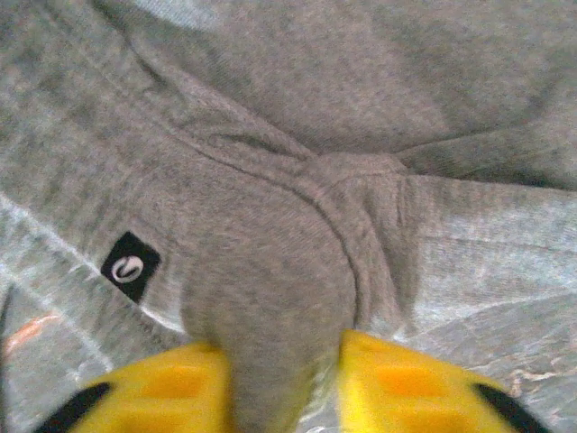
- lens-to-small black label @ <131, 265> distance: 10.5cm
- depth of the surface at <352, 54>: 10.7cm
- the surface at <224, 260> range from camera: 8.9cm
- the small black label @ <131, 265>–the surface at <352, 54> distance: 9.3cm
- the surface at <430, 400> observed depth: 5.9cm
